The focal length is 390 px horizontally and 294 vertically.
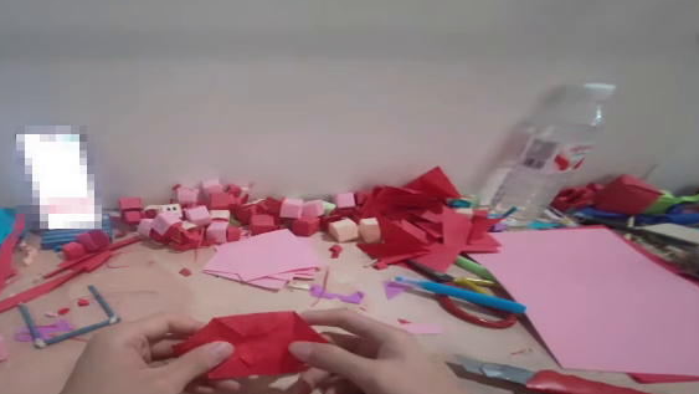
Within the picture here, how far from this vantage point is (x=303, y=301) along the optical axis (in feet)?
1.286

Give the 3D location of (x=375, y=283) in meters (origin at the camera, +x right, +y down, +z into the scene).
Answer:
(0.033, 0.125, 0.450)

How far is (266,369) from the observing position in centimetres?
24.1

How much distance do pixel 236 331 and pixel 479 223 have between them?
18.06 inches

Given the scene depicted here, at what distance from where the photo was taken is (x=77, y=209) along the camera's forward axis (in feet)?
1.592

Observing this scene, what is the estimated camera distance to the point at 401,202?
0.606m

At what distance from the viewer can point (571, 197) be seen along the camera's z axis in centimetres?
74.0

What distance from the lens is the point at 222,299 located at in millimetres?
370

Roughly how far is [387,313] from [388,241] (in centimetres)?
16.2

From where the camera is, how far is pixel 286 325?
253 millimetres

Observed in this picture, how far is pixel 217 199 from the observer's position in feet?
1.772

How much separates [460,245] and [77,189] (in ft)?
1.699

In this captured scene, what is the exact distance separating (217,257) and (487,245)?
13.83 inches

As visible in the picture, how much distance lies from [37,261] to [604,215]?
0.816 meters

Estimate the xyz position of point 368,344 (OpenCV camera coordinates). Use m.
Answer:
(0.018, 0.131, 0.263)

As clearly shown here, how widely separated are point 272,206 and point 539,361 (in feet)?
1.218

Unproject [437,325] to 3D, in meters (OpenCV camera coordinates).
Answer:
(0.088, 0.163, 0.392)

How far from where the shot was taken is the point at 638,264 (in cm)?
59.0
